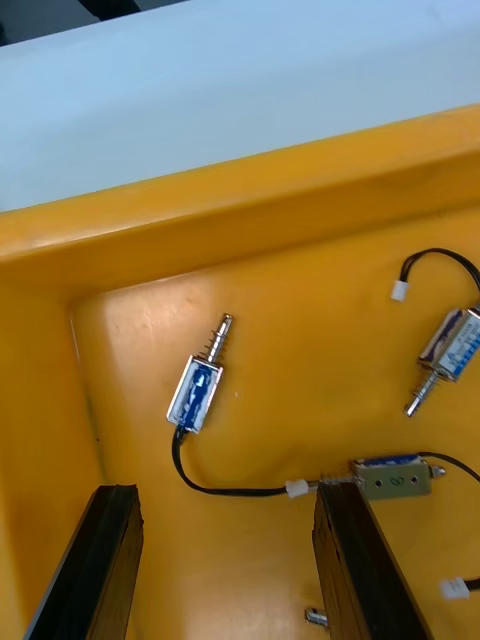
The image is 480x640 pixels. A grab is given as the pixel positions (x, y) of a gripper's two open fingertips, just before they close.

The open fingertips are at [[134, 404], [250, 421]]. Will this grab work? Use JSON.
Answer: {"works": true}

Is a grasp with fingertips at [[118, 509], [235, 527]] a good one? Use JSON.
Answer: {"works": false, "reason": "misses"}

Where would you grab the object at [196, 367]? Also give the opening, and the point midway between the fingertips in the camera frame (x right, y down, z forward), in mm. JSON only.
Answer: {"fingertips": [[153, 385], [238, 408]], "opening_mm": 40, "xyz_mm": [-16, 39, 180]}

